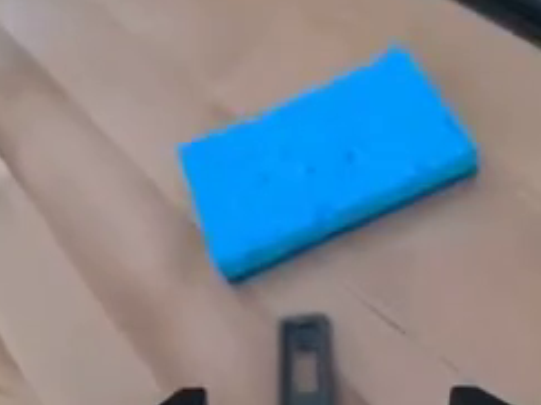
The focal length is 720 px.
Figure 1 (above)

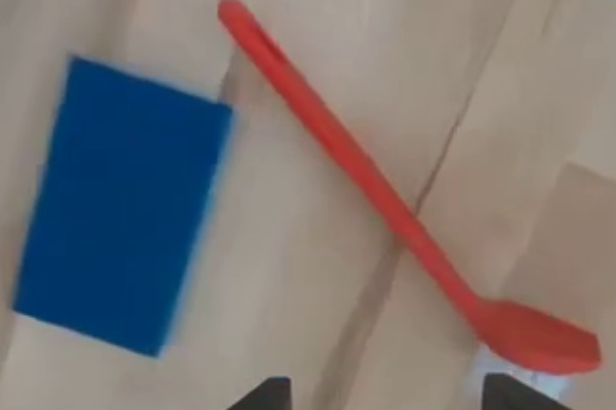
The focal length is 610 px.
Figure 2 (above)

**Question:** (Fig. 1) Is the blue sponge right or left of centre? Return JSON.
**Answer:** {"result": "right"}

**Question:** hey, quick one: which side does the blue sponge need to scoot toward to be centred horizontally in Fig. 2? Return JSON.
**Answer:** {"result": "right"}

